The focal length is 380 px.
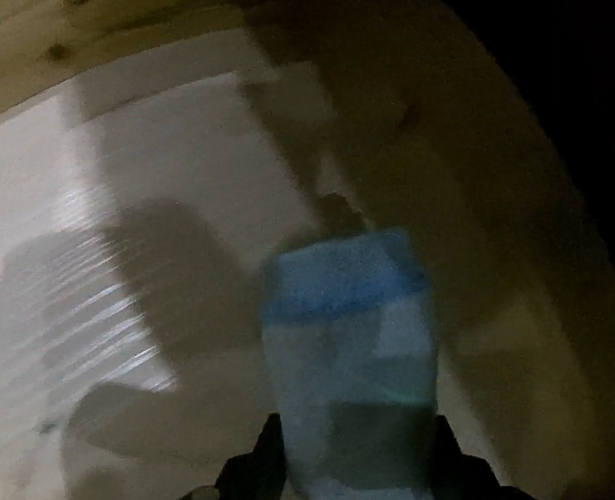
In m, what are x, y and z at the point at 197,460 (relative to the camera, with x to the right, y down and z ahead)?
(-0.045, 0.078, 0.126)

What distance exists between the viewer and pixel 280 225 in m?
0.170

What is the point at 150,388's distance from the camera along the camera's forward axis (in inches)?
5.16

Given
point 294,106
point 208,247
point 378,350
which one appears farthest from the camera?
point 294,106

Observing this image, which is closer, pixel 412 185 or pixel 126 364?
pixel 126 364

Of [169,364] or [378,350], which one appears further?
[169,364]

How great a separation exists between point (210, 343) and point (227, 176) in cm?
7.5

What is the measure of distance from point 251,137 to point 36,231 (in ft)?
0.360

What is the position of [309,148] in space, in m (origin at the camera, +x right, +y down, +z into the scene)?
(0.000, -0.052, 0.188)

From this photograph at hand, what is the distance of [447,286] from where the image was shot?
0.186 metres

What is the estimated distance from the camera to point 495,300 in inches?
7.58

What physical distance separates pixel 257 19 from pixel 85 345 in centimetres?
19.9

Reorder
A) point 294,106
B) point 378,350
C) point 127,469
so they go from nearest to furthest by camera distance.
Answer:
point 378,350 → point 127,469 → point 294,106

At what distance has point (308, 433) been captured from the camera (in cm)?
9.2

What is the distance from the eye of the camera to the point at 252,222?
0.546 ft

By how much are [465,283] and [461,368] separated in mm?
46

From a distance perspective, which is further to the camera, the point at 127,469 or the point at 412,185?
the point at 412,185

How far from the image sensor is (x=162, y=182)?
16.0cm

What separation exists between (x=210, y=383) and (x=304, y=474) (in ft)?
0.199

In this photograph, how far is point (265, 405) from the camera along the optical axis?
0.141 metres

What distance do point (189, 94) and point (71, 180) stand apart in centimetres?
7.2

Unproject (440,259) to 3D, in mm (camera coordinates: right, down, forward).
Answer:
(69, 4, 190)

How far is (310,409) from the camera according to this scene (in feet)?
0.302
